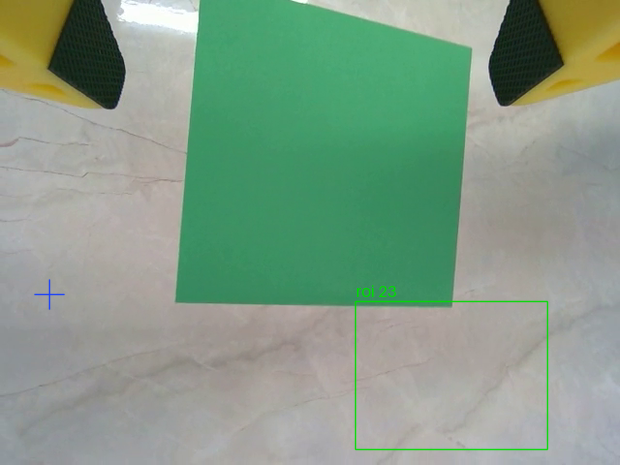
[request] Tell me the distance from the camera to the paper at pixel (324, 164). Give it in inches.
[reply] 9.6
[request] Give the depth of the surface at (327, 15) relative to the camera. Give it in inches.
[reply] 9.5
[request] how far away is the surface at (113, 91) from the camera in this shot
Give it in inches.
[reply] 3.5
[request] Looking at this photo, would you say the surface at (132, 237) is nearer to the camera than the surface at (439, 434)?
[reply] yes
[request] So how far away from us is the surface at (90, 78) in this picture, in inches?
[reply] 3.1
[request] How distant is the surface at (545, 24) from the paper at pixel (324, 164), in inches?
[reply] 6.9
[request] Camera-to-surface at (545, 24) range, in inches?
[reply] 2.9
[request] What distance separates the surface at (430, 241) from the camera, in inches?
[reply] 10.6
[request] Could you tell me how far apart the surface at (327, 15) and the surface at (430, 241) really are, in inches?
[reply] 6.5
